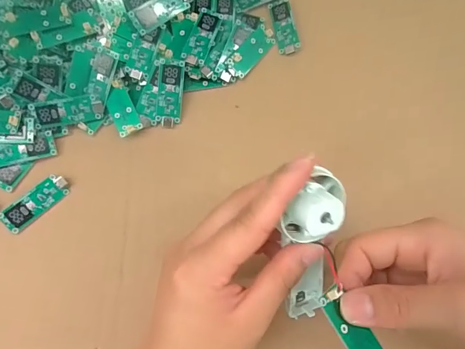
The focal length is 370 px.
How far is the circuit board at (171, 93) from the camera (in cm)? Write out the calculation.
Opposite edges: (172, 59), (168, 127)
Real span ≈ 5.4 cm
Span in the image = sqrt((172 - 168)^2 + (127 - 59)^2) = 68 px
Depth = focal length * real span / span in the image = 370 * 5.4 / 68 = 29.4 cm
